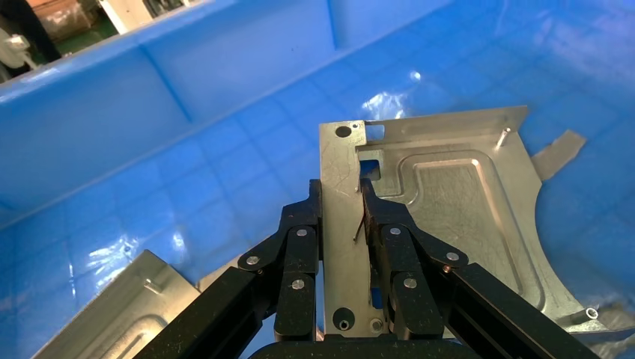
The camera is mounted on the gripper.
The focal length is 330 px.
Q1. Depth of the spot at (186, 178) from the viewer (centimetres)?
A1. Roughly 30.0 cm.

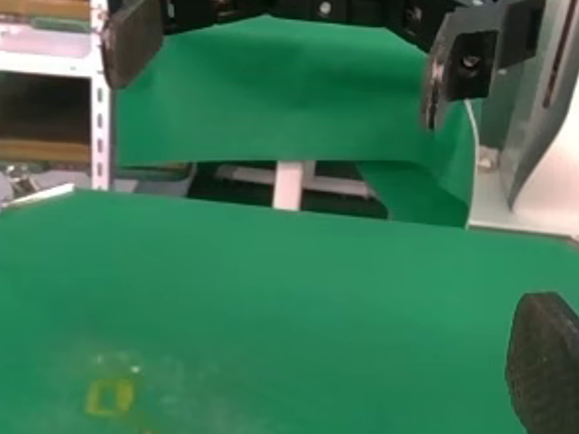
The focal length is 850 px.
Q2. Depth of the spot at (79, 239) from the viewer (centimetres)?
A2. Roughly 71.1 cm.

